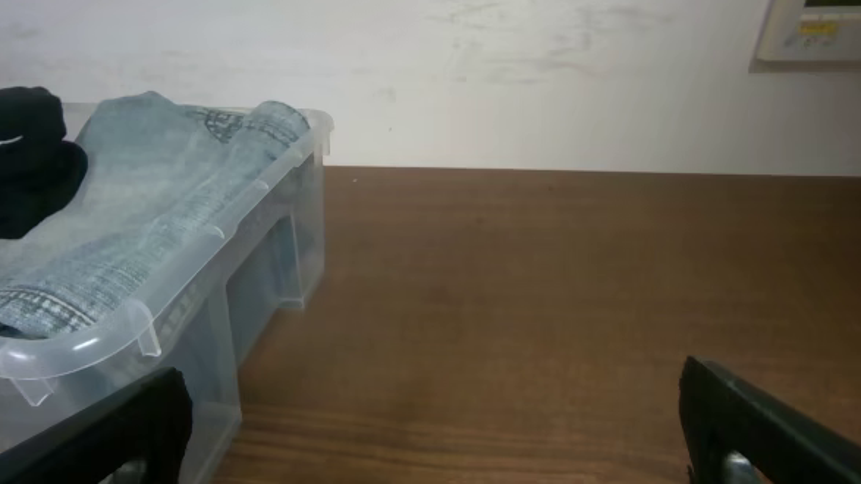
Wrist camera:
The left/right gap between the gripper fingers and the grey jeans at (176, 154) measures 171 mm left.
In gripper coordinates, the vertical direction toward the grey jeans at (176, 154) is down.
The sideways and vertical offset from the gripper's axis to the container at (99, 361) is 110 mm left and 42 mm down.
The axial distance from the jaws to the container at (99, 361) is 55 mm.
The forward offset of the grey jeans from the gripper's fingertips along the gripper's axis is 251 mm.
